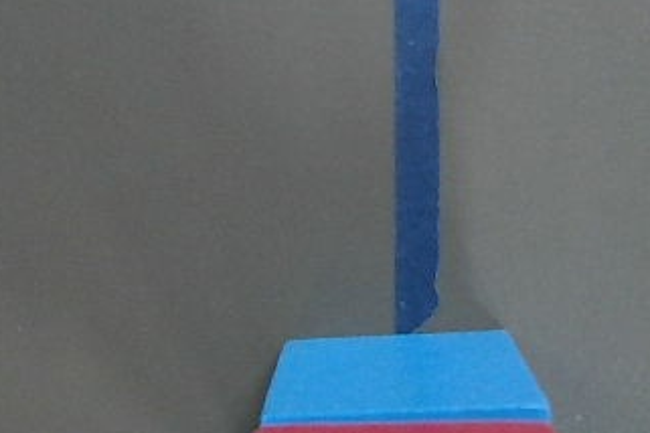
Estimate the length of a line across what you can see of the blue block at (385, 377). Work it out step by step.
Physical size ≈ 4.9 cm
Edges: (273, 378), (531, 376)
Size in the image = √((531 - 273)² + (378 - 376)²) = 258 px
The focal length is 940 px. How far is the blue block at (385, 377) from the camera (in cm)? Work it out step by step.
Depth = focal length × physical size / size in the image = 940 × 4.9 / 258 = 17.9 cm
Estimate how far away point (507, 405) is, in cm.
16.4
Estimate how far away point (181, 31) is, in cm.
20.9
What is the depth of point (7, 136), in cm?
21.0
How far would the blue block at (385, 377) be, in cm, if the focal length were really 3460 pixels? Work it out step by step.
Depth = focal length × physical size / size in the image = 3460 × 4.9 / 258 = 65.7 cm
